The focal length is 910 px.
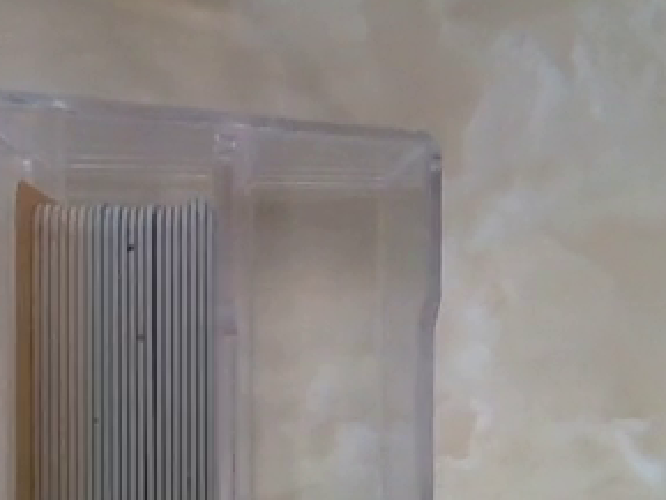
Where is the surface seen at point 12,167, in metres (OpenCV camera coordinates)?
(-0.055, -0.014, 0.150)

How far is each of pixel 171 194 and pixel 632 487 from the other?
115 mm

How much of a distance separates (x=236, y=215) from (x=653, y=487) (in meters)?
0.107

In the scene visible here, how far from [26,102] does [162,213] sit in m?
0.081

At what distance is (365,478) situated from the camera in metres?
0.174

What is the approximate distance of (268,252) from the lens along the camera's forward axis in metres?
0.168

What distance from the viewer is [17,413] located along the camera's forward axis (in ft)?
0.261

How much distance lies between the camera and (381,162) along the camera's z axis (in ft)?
0.585

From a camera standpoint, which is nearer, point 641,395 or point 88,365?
point 88,365

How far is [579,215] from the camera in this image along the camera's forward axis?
0.643ft

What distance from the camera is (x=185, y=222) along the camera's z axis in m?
0.084

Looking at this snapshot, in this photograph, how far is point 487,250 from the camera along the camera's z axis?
0.187 metres

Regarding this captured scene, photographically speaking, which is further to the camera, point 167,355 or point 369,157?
point 369,157

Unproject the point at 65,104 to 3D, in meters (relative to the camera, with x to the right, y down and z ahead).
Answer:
(-0.047, -0.025, 0.154)

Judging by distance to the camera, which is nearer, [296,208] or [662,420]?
[296,208]

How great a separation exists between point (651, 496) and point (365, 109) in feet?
0.333

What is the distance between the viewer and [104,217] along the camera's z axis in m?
0.082
